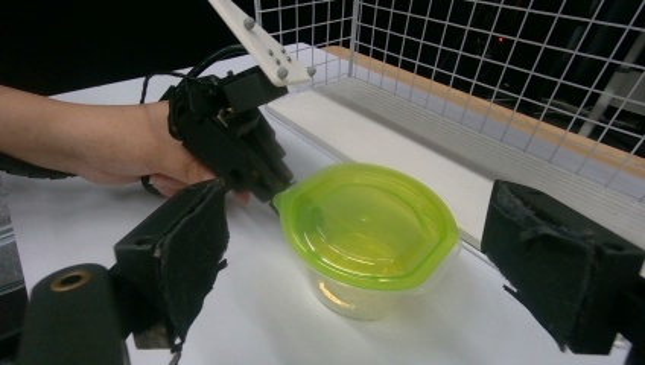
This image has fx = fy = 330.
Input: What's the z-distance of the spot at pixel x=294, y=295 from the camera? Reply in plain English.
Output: About 0.230 metres from the camera.
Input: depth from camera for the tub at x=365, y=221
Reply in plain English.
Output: Looks like 0.209 metres.
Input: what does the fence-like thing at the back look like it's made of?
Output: white wire, probably metal
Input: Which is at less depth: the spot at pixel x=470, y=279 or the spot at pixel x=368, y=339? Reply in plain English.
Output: That's the spot at pixel x=368, y=339.
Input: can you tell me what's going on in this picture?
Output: a hand wearing a black device reaches toward a clear round tub with a green lid on a white table, with black gripper jaws on either side and a white wire grid behind.
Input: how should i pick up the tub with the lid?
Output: grip its sides gently and keep it level
